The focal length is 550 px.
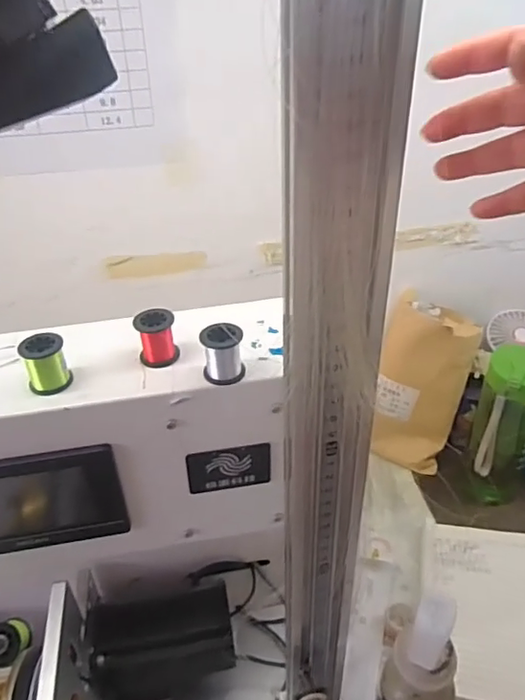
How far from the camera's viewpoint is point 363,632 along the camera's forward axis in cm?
56.0

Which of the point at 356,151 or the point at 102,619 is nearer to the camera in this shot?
the point at 356,151

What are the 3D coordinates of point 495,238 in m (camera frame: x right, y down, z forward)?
(0.307, -0.148, 0.742)

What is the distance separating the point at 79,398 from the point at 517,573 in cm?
49.5

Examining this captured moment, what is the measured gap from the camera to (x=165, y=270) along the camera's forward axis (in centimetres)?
62.8

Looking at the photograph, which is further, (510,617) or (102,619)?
(510,617)

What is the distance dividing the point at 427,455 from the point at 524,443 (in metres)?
0.13

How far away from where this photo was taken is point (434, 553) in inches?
24.28

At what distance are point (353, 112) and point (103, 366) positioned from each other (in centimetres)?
25.3

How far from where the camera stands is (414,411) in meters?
0.72

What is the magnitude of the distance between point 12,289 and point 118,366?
0.32 m

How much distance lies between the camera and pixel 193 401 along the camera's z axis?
351 mm

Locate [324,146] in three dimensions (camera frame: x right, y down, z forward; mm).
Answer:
(20, -67, 181)

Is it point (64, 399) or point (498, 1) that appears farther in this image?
point (498, 1)

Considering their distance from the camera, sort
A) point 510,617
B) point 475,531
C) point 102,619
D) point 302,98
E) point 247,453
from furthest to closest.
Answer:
point 475,531, point 510,617, point 102,619, point 247,453, point 302,98

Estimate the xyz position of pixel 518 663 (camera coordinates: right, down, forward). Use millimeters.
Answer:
(231, 284, 511)

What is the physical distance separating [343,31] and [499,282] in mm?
684

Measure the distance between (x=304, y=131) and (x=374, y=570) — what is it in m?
0.53

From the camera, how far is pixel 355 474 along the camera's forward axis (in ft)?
0.95

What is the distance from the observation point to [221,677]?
534 mm

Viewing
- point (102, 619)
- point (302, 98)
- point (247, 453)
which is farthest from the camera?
point (102, 619)

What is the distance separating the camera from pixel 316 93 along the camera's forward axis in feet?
0.57

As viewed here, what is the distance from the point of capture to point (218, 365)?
349mm
